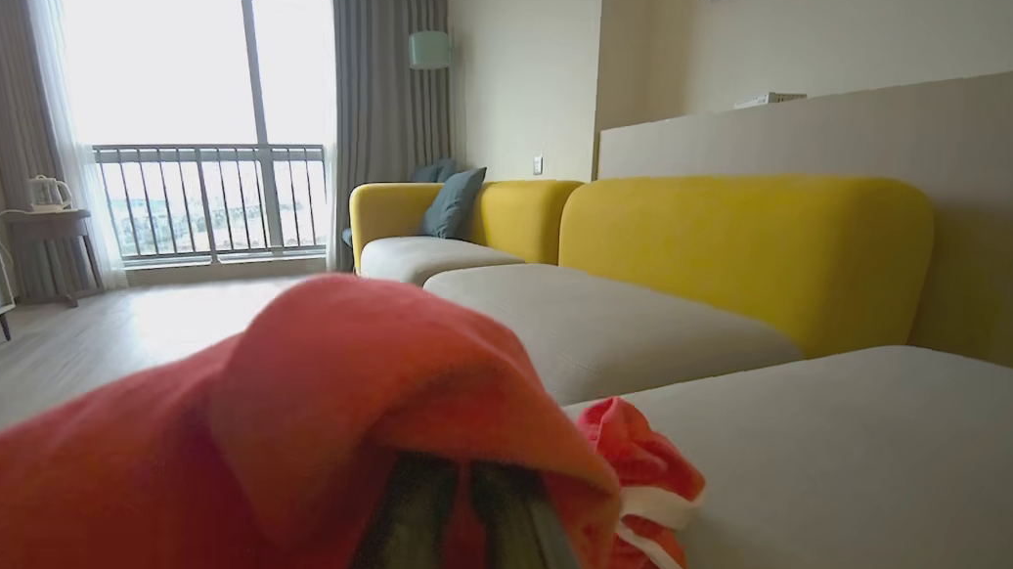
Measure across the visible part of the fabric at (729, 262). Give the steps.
Actual size ~ 103.5 cm
Opposite edges: (560, 256), (925, 270)
Size in pixels = sqrt((925 - 560)**2 + (270 - 256)**2) = 365 px
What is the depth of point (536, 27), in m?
2.394
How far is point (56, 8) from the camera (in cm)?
278.9
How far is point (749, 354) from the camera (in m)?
0.882
